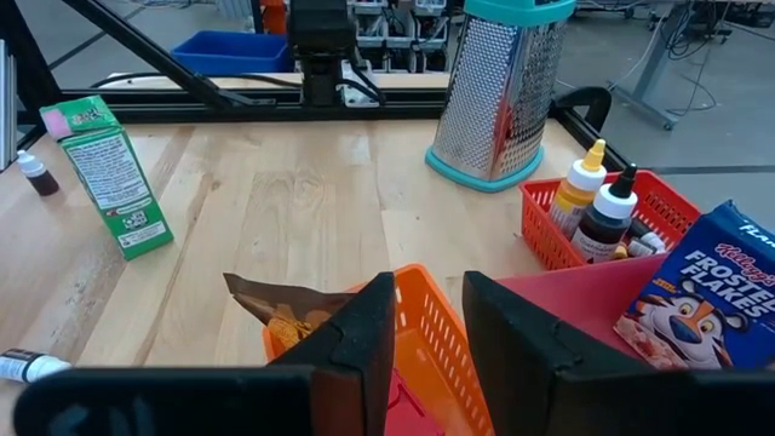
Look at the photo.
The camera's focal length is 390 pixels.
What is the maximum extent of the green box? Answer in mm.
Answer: About 134mm.
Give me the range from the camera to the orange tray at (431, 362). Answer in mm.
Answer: 282mm from the camera.
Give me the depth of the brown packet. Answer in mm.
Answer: It's about 187mm away.
